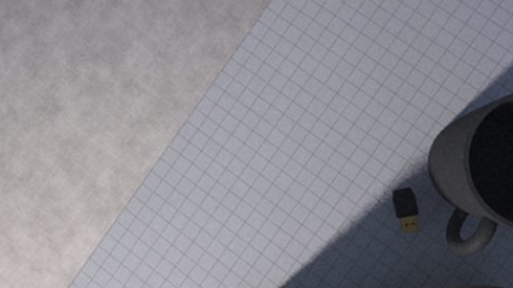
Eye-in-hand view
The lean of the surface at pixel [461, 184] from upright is 0 degrees.
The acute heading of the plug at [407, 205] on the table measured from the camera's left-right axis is 79 degrees.
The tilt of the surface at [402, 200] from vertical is 89 degrees.
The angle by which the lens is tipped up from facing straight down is 11 degrees.
